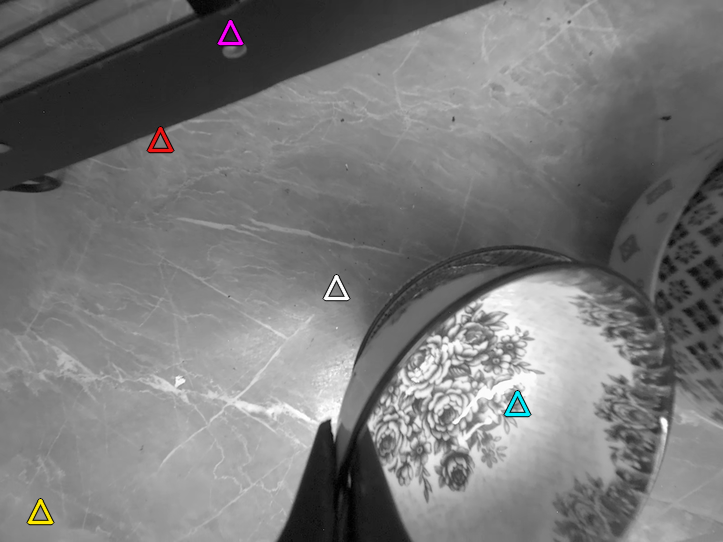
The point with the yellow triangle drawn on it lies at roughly 193mm from the camera.
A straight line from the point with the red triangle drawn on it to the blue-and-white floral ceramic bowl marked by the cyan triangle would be 214mm long.
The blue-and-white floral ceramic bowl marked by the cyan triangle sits 140mm from the camera.
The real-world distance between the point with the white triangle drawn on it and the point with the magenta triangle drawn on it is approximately 115mm.
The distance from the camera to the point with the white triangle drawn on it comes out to 171mm.
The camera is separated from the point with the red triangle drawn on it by 155mm.
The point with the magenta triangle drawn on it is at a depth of 92mm.
